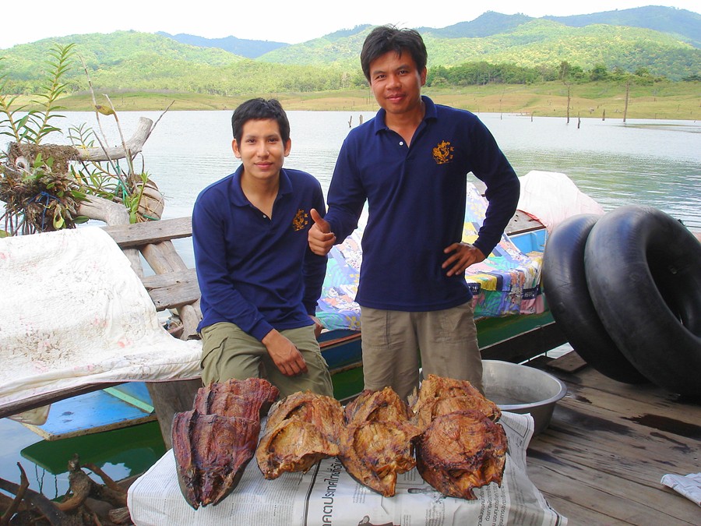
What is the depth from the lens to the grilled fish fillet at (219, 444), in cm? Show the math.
Opposite edges: (249, 378), (194, 509)
True size across the view ≈ 33.4 cm
Size in pixels = sqrt((249 - 194)^2 + (509 - 378)^2) = 142 px
Focal length ≈ 610 px
Distance from the camera = focal length * true size / size in pixels = 610 * 33.4 / 142 = 143.5 cm
